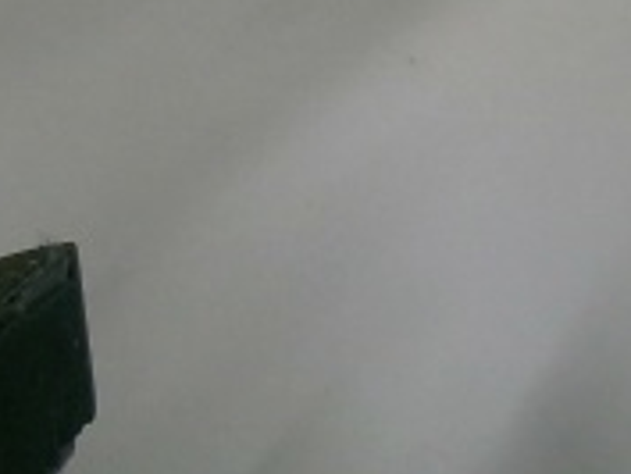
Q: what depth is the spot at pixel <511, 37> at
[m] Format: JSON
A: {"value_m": 0.199}
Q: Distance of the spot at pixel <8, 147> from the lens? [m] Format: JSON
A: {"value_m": 0.173}
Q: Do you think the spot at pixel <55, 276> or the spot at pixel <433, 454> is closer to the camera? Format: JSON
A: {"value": "spot at pixel <55, 276>"}
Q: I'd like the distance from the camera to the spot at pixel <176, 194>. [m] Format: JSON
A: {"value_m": 0.168}
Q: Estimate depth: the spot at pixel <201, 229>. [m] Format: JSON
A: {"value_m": 0.163}
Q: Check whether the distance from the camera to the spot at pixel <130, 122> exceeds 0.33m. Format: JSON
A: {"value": false}
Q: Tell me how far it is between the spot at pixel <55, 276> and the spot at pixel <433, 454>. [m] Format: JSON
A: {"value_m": 0.081}
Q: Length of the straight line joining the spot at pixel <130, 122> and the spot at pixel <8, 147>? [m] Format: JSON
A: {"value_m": 0.025}
